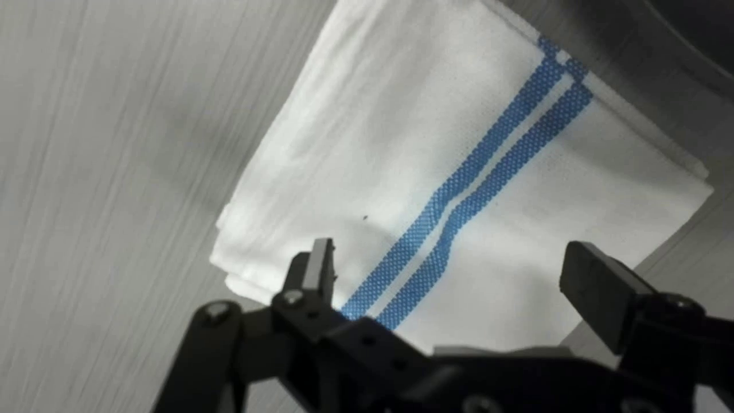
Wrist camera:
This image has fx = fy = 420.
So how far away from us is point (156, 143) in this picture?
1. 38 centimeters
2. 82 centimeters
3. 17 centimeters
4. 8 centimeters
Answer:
3. 17 centimeters
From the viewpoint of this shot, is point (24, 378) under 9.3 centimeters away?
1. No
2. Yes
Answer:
1. No
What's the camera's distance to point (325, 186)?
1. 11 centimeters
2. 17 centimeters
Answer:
2. 17 centimeters
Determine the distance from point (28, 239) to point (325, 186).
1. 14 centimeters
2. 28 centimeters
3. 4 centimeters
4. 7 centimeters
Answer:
1. 14 centimeters
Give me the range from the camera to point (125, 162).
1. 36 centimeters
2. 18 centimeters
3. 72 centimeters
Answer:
2. 18 centimeters
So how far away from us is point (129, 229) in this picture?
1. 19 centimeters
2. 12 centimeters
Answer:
1. 19 centimeters
